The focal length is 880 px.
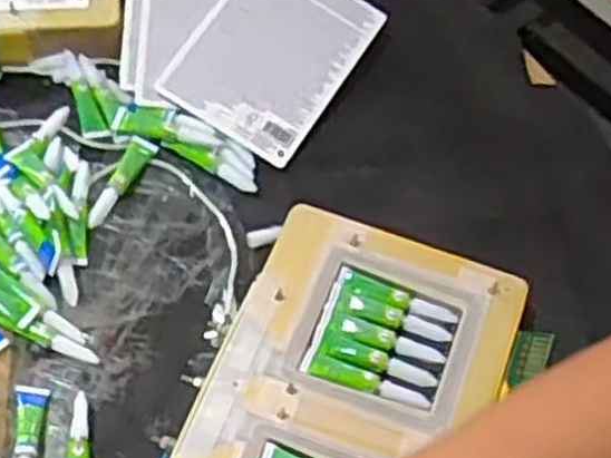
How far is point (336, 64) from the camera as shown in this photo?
71.3cm

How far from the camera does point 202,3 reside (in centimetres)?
71.1

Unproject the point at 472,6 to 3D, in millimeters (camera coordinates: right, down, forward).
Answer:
(142, -187, 794)

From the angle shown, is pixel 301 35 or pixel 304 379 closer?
pixel 304 379

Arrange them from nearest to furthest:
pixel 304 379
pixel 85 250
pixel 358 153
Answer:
pixel 304 379
pixel 85 250
pixel 358 153

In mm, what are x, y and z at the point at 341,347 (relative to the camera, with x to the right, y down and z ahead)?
(23, 75, 555)

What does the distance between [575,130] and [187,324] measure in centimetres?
35.2

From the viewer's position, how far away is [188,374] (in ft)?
1.828

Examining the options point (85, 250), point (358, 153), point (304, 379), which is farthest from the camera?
point (358, 153)

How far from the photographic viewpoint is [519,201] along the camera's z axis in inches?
26.17

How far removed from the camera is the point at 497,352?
21.90 inches

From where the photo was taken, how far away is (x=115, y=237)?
24.80 inches

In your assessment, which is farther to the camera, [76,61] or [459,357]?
[76,61]

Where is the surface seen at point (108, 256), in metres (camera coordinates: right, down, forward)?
(-0.139, 0.021, 0.622)

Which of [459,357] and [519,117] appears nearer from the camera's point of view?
[459,357]

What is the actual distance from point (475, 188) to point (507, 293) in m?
0.119

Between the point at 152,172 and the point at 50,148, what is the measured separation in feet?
0.266

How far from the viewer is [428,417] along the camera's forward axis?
1.742 feet

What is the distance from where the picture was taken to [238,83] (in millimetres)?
686

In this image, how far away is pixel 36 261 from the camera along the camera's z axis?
0.595 metres

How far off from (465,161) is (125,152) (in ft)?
0.847

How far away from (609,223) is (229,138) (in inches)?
11.19

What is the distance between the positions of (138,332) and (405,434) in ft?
0.634
